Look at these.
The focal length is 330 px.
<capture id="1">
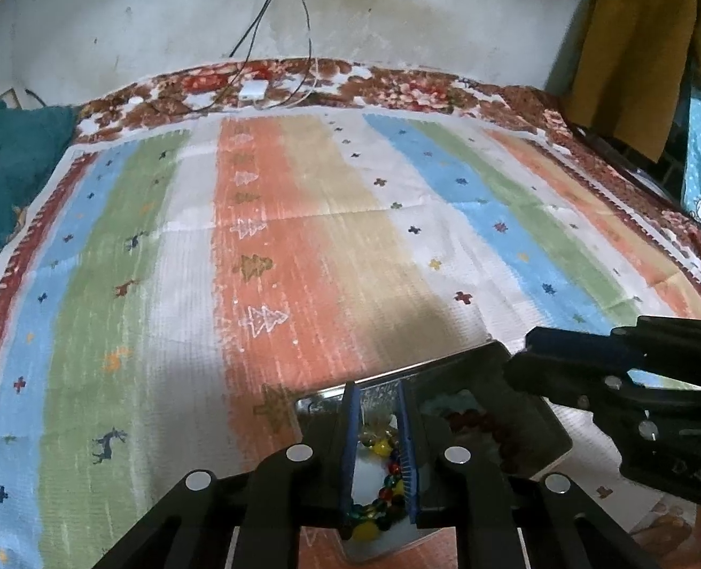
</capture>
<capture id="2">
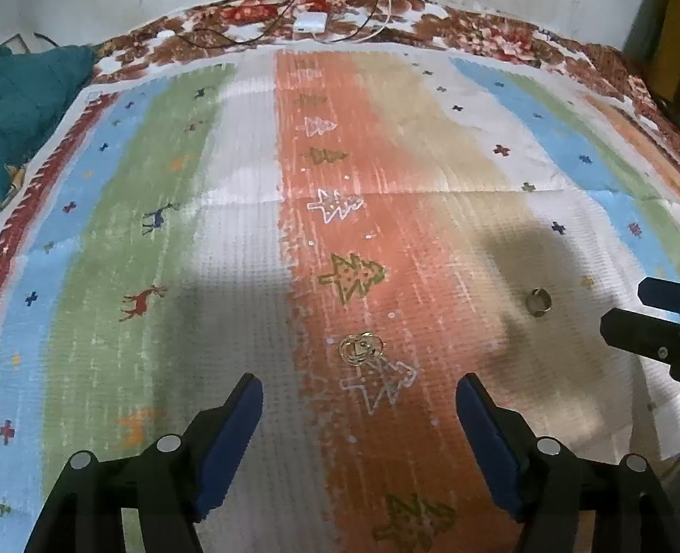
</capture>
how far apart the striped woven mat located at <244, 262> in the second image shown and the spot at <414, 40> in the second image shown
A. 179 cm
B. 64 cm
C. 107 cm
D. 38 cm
B.
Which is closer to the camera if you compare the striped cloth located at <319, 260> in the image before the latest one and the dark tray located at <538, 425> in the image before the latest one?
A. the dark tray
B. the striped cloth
A.
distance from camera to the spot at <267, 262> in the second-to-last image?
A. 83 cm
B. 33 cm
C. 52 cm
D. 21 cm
B.
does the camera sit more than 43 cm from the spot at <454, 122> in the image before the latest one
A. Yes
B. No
A.
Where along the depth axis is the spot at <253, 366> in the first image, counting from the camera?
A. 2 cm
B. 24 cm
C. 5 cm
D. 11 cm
B.
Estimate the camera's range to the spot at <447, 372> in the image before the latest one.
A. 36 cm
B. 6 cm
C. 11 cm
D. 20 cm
D.
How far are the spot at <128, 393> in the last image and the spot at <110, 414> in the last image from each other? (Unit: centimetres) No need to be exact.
2 cm
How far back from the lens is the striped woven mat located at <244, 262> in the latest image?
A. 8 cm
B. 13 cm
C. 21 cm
C.
